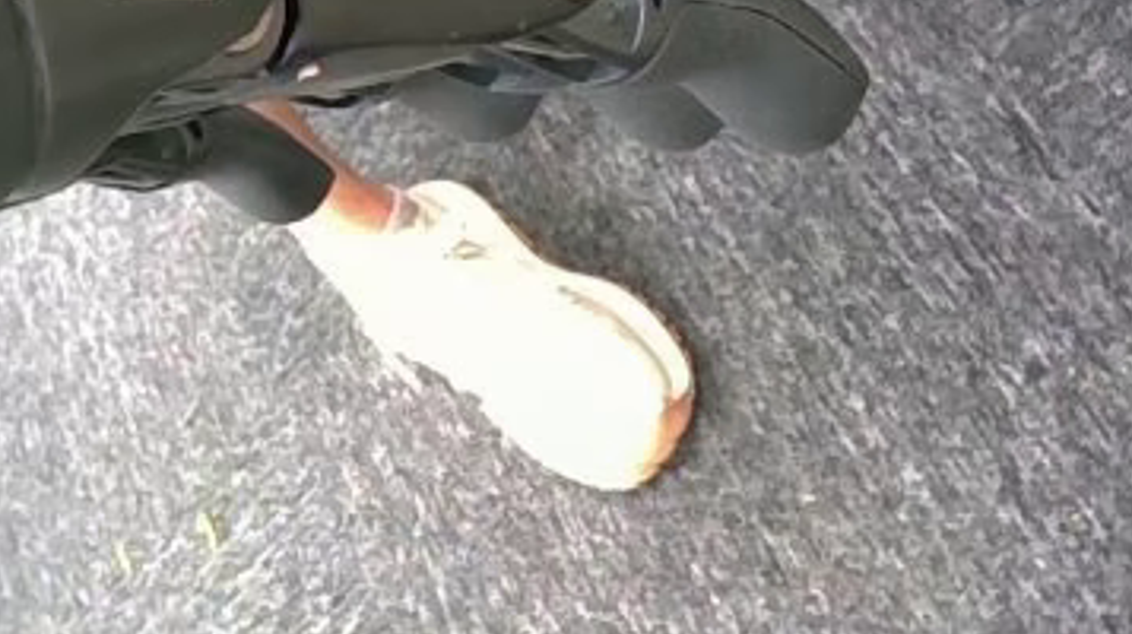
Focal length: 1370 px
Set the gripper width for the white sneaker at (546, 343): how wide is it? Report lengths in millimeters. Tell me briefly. Just about 88 mm.
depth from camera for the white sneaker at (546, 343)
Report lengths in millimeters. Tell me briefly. Depth: 760 mm.
